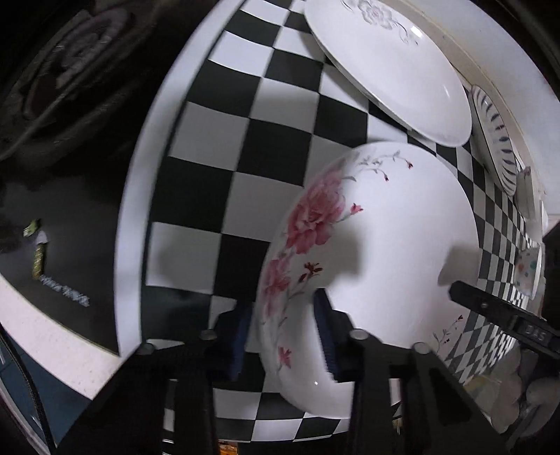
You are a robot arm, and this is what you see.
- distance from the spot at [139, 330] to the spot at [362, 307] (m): 0.149
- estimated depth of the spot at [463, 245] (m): 0.144
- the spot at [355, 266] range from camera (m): 0.135
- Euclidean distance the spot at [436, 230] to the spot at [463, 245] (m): 0.038
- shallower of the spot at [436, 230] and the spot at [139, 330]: spot at [139, 330]
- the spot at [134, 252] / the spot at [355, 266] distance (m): 0.135
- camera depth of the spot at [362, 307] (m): 0.139
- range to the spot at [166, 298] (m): 0.101
